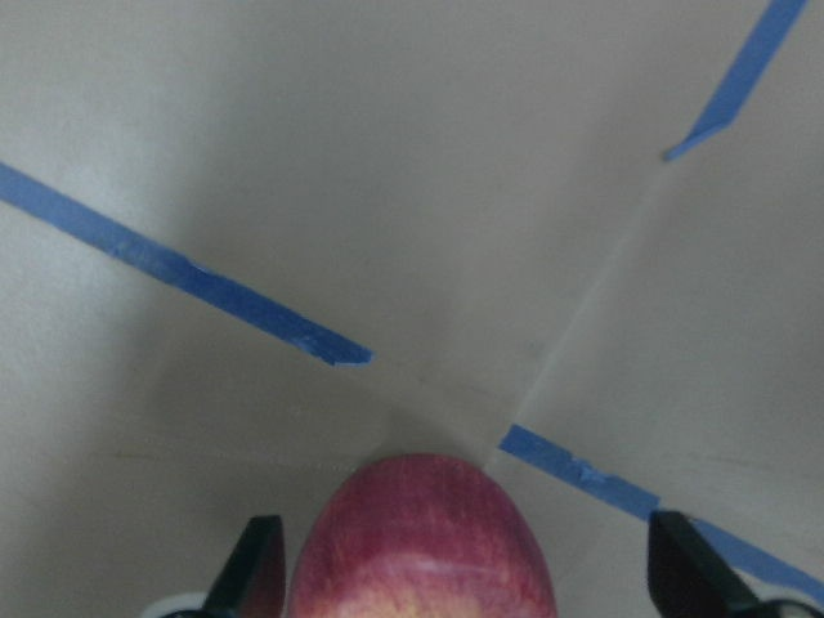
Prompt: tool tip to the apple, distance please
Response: 2 cm

